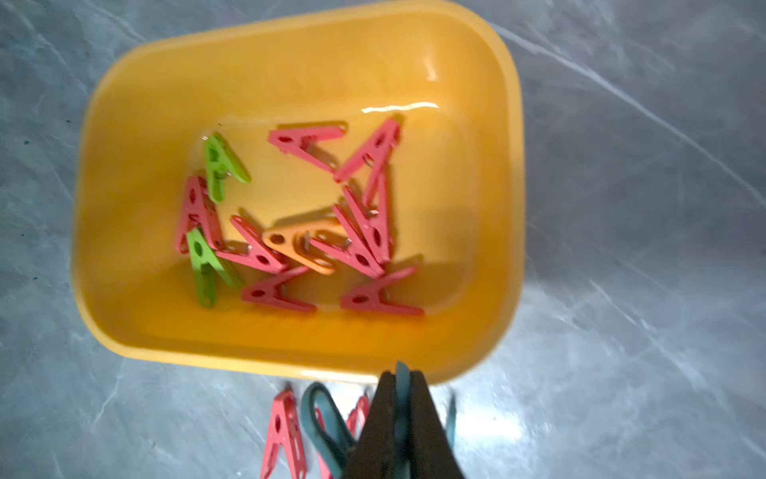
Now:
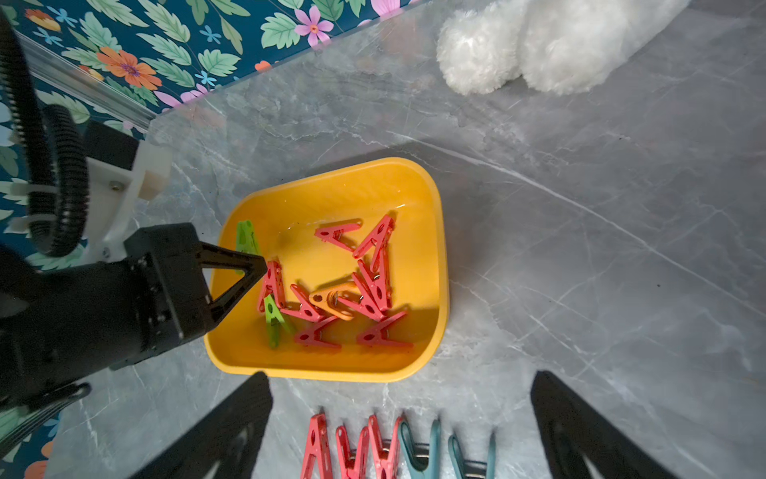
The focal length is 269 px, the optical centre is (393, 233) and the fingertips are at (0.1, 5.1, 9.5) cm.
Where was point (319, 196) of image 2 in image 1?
[276, 70]
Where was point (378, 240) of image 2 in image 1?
[376, 157]
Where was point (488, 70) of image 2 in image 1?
out of view
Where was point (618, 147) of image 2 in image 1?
[750, 51]
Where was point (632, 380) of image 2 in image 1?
[707, 363]
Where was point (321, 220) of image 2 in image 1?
[278, 118]
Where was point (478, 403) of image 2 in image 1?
[507, 384]
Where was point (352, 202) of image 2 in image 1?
[331, 91]
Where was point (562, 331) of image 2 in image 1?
[628, 302]
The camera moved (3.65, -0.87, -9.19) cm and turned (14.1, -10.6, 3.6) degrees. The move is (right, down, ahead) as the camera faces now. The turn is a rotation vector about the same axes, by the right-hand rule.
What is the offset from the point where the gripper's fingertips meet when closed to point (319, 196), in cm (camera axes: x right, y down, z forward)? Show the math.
Match in image 1: (276, 70)
Lens distortion: small, but non-square pixels can throw off triangulation
Estimated depth ≈ 28.4 cm
Right of the camera ≈ -7.8 cm
Down from the camera ≈ -3.7 cm
Offset = (right, down, depth) − fingertips = (-7.8, -3.7, 28.4) − (0.1, 5.1, 9.5) = (-7.9, -8.8, 18.9) cm
Between the fingers? no
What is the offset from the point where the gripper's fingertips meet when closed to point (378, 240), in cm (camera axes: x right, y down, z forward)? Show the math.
Match in image 1: (376, 157)
Lens distortion: small
Corrected for the turn = (376, 157) rotated by (-14.1, 10.6, -3.6) degrees = (423, 225)
Disparity in x = 423 − 378 = 45 px
Pixels from centre = 423 − 393 = 30 px
Depth = (focal length × move right − pixels from centre × move ahead) ÷ disparity = (269 × 3.65 − 30 × (-9.19)) ÷ 45 = (981.85 − (-275.7)) ÷ 45 = 1257.55 ÷ 45 = 27.9 cm
Right of the camera = (x − centre x) × depth ÷ focal length = (378 − 393) × 27.9 ÷ 269 = -1.6 cm
Down from the camera = (y − centre y) × depth ÷ focal length = (240 − 233) × 27.9 ÷ 269 = 0.7 cm
Offset = (right, down, depth) − fingertips = (-1.6, 0.7, 27.9) − (0.1, 5.1, 9.5) = (-1.7, -4.4, 18.4) cm
Between the fingers? no
